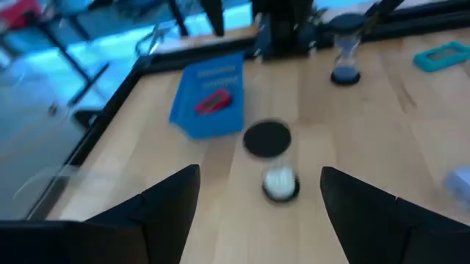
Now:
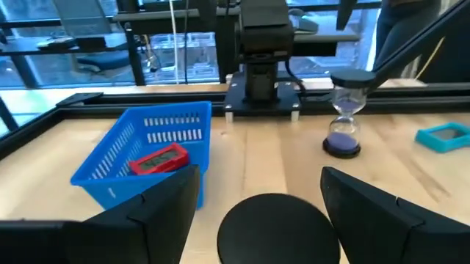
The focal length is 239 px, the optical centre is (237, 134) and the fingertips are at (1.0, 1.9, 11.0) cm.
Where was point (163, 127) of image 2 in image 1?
[212, 78]
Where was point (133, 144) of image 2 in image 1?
[194, 92]
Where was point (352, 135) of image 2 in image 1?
[352, 66]
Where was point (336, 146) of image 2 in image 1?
[340, 77]
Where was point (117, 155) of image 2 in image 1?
[187, 101]
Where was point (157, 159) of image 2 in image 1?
[212, 101]
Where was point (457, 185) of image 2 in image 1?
[427, 99]
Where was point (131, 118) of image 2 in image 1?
[189, 74]
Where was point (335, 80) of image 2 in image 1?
[333, 28]
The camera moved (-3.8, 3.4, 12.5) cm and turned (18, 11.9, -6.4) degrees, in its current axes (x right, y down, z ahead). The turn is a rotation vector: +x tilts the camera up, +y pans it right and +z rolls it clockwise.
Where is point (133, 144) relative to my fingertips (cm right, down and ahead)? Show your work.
In image 1: (194, 92)
Lens distortion: small
Without the rotation = (194, 92) rotated by (-18, -11.9, 6.4) degrees = (141, 160)
Parallax in y = 160 - 144 = 16 px
Pixels from centre = 160 - 134 = 26 px
Depth = (focal length * move down - pixels from centre * move ahead) / parallax = (239 * 3.4 - 26 * 12.5) / 16 = (812.6 - 325) / 16 = 487.6 / 16 = 30.5 cm
Right of the camera = (x - centre x) * depth / focal length = (133 - 237) * 30.5 / 239 = -13.3 cm
Down from the camera = (y - centre y) * depth / focal length = (144 - 134) * 30.5 / 239 = 1.3 cm
Offset = (right, down, depth) - fingertips = (-13.3, 1.3, 30.5) - (1.0, 1.9, 11.0) = (-14.3, -0.6, 19.5) cm
If I closed now, would that point be between the fingertips? no
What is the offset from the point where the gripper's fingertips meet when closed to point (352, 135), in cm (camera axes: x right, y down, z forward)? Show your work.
In image 1: (352, 66)
Lens distortion: small
Without the rotation = (352, 66) rotated by (-18, -11.9, 6.4) degrees = (295, 154)
Parallax in x = 295 - 352 = -57 px
Pixels from centre = 295 - 237 = 58 px
Depth = (focal length * move right - pixels from centre * move ahead) / parallax = (239 * (-3.8) - 58 * 12.5) / (-57) = (-908.2 - 725) / (-57) = -1633.2 / (-57) = 28.7 cm
Right of the camera = (x - centre x) * depth / focal length = (352 - 237) * 28.7 / 239 = 13.8 cm
Down from the camera = (y - centre y) * depth / focal length = (135 - 134) * 28.7 / 239 = 0.1 cm
Offset = (right, down, depth) - fingertips = (13.8, 0.1, 28.7) - (1.0, 1.9, 11.0) = (12.8, -1.8, 17.7) cm
If I closed now, would that point be between the fingertips? no
